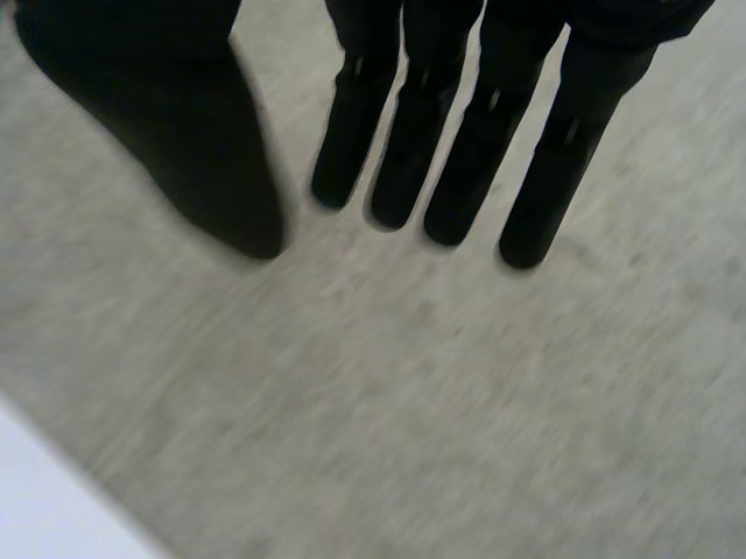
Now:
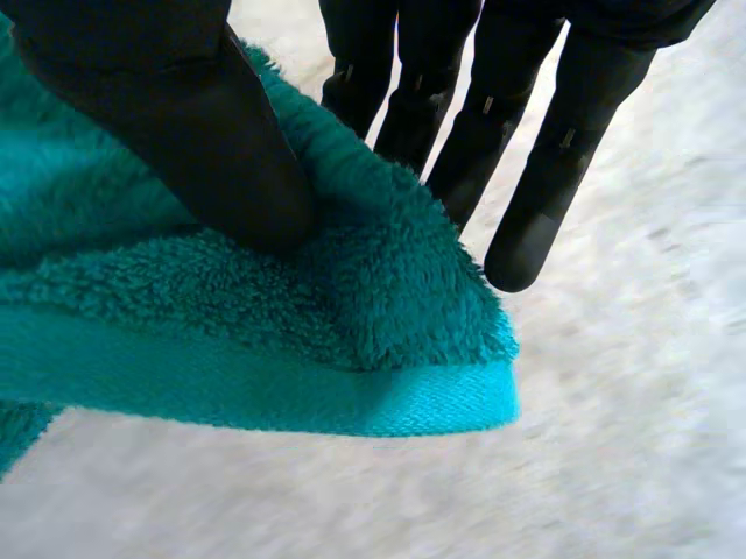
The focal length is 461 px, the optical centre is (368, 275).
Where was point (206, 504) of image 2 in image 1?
[398, 478]
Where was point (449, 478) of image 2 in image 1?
[628, 430]
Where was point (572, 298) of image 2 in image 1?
[730, 233]
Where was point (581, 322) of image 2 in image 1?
[744, 256]
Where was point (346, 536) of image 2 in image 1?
[535, 495]
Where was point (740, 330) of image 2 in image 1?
out of view
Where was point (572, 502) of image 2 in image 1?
out of view
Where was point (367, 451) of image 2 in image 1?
[541, 413]
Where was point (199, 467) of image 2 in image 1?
[385, 445]
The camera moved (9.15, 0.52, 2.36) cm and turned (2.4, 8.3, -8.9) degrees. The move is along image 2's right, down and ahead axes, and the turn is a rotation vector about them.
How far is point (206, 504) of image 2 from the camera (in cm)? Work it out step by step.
Match in image 1: (398, 478)
Lens distortion: small
With the camera's turn undone = (398, 478) rotated by (-2.4, -8.3, 8.9) degrees = (297, 500)
Shift in x = 297 - 206 = 91 px
Pixels from centre = 297 - 368 = -71 px
Depth = (focal length * move right - pixels from centre * move ahead) / shift = (461 * 9.15 - (-71) * 2.36) / 91 = (4218.15 - (-167.56)) / 91 = 4385.71 / 91 = 48.2 cm
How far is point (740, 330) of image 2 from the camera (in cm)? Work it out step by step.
Match in image 1: out of view, so can't triangulate
Estimated depth: about 56.9 cm
